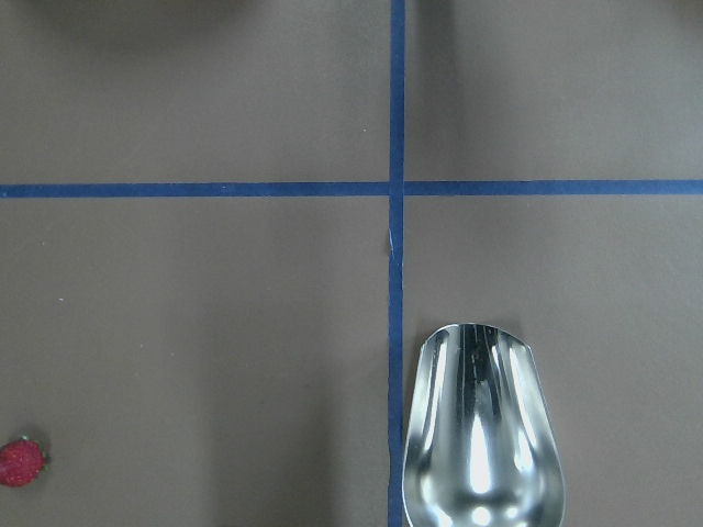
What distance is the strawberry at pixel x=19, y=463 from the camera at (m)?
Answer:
0.340
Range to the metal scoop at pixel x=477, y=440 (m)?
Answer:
0.325
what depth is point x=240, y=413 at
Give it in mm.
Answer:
357
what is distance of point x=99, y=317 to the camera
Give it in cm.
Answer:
36.6
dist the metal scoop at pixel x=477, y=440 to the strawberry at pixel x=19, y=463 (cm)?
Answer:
30.6
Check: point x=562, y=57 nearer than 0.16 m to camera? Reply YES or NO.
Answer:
NO
